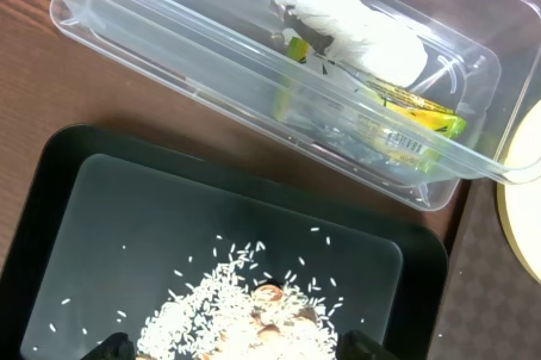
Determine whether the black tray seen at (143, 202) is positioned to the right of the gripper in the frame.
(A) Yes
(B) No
B
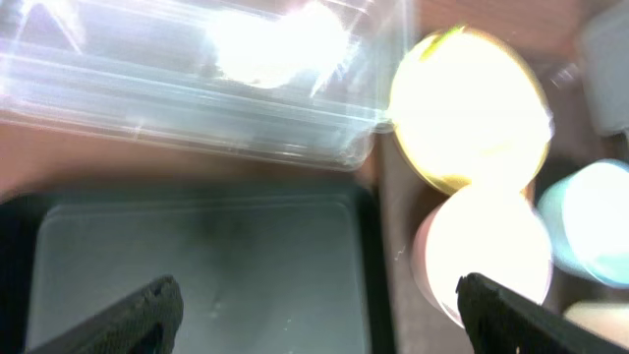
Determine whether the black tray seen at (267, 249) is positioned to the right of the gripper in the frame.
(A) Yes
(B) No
B
